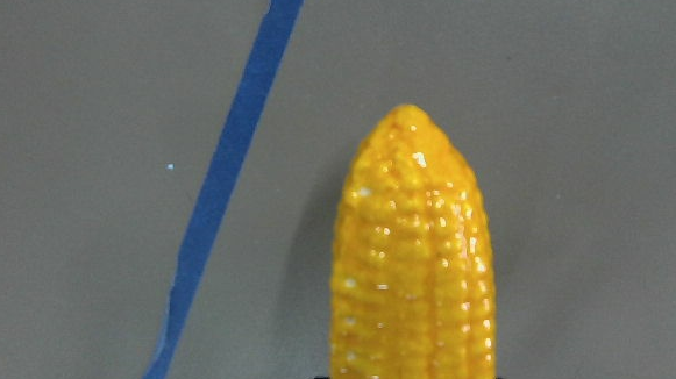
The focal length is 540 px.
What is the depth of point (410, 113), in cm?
14.5
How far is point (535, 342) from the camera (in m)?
0.182
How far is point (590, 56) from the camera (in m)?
0.167
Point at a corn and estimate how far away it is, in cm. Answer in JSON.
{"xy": [413, 284], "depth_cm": 12.2}
